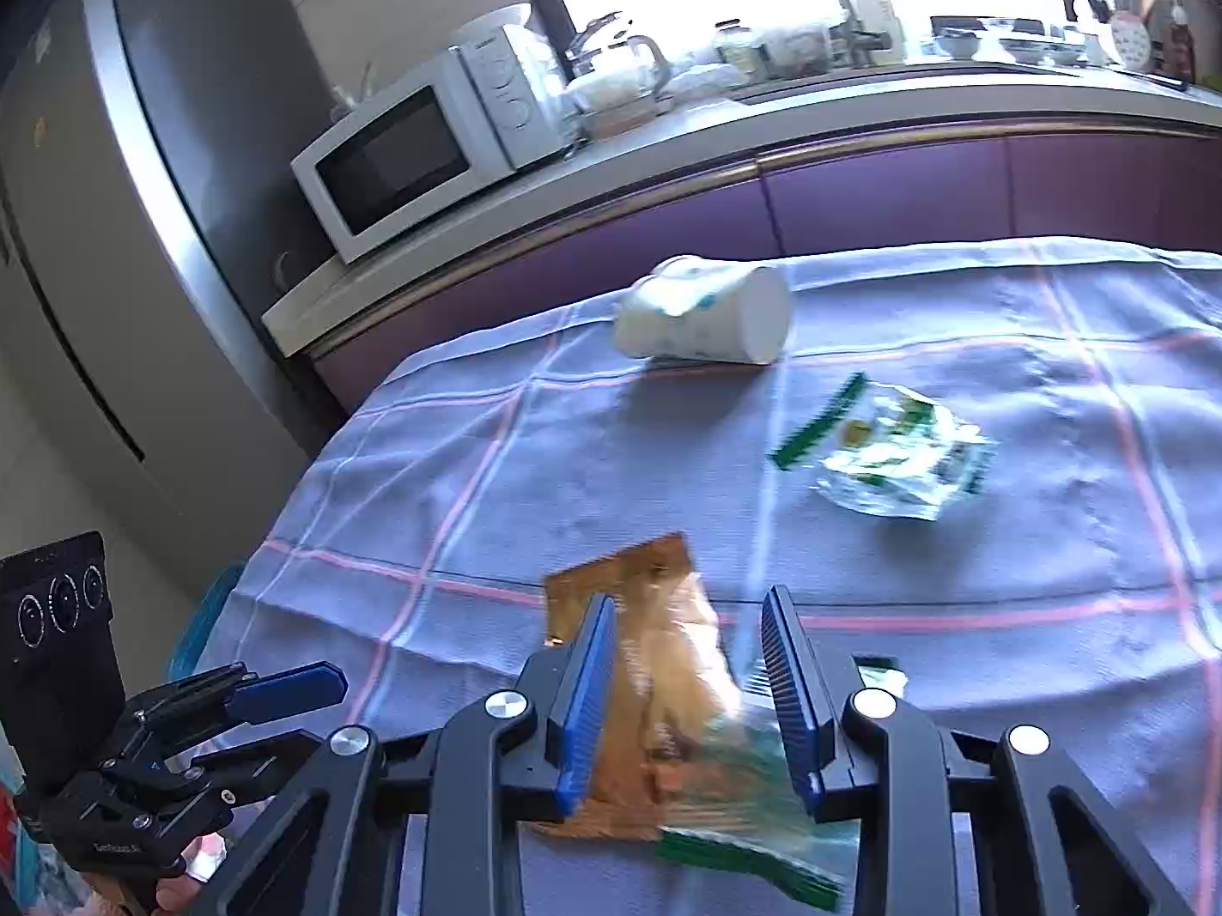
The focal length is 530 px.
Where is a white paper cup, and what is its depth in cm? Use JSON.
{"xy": [708, 313], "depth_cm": 25.7}
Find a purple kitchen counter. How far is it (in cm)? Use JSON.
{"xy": [940, 176], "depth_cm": 53.4}
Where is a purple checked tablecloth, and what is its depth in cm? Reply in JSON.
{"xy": [1112, 571], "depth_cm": 13.8}
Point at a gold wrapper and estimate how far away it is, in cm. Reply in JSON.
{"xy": [648, 657], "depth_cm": 16.2}
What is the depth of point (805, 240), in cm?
60.3
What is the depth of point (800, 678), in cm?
8.5
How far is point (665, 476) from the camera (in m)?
0.24
